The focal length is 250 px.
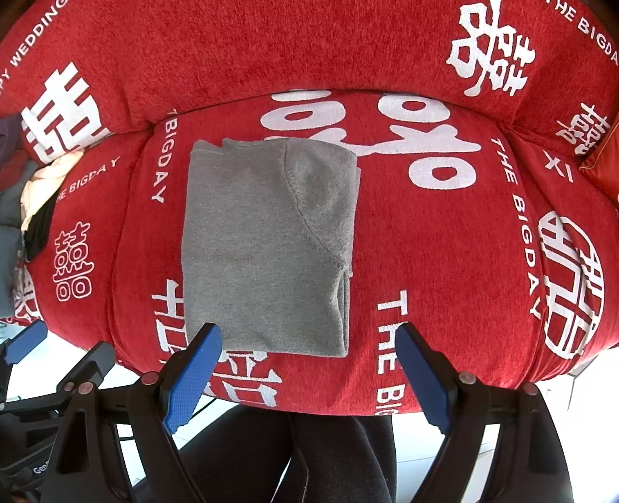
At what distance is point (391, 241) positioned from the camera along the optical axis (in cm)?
31.9

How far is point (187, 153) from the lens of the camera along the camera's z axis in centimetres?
39.1

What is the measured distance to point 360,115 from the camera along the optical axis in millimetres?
369

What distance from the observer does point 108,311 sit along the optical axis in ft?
1.218

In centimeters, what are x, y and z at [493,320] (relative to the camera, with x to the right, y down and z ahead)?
(27.0, 9.9, 28.7)

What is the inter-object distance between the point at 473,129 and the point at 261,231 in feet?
1.375

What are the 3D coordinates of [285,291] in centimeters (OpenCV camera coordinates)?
(-2.7, 4.6, 28.3)

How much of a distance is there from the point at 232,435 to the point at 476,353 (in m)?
0.421

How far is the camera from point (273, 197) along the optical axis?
0.293m

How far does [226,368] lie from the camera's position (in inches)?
12.88

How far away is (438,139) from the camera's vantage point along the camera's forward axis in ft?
1.145

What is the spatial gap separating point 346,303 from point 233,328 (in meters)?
0.137

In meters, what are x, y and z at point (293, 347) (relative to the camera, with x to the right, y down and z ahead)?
(-0.018, 0.112, 0.279)

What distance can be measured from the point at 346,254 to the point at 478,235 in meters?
0.213

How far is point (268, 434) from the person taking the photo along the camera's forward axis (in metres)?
0.369

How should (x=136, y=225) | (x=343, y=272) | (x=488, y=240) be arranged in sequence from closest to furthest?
(x=343, y=272) → (x=488, y=240) → (x=136, y=225)

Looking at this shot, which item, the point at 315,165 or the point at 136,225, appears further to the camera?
the point at 136,225

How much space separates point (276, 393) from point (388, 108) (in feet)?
1.600

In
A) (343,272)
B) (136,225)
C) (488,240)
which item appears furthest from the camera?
(136,225)

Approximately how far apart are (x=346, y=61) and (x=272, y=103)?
0.516 feet

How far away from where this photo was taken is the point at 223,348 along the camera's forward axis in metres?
0.282

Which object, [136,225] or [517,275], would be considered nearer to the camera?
[517,275]

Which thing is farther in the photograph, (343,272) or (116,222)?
(116,222)
